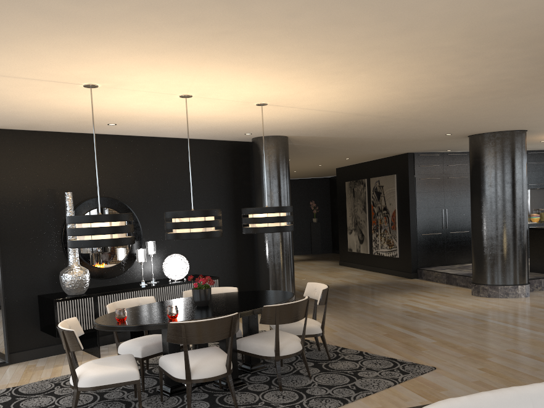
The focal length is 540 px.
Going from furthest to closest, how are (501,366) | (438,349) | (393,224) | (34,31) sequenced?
(393,224) → (438,349) → (501,366) → (34,31)

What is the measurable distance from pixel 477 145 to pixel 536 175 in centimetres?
456

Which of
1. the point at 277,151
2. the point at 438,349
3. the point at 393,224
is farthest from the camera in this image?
the point at 393,224

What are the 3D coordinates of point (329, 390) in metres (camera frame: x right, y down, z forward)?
(0.51, 1.66, 4.74)

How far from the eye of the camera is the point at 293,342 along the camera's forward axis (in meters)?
5.00

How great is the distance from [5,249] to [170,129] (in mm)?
2455

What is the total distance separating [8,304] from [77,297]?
2.75ft

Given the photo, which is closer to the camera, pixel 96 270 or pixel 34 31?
pixel 34 31

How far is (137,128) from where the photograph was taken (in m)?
6.83

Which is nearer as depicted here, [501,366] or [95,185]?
[501,366]

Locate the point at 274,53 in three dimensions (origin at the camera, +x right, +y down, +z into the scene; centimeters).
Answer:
(1, -105, 391)

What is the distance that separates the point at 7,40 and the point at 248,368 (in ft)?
11.8

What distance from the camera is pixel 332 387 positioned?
480 cm

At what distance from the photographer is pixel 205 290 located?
16.6 feet

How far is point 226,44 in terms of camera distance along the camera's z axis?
3647 mm

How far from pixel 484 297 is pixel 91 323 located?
6.37 metres

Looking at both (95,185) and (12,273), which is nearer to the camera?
(12,273)

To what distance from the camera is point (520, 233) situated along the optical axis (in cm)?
893

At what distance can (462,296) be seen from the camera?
30.4 feet

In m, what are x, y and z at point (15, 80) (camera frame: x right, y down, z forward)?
(-1.98, -0.95, 4.27)

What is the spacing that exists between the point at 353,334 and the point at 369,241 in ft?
22.7

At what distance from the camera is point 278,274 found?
8064 millimetres

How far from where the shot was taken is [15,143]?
6.42 metres
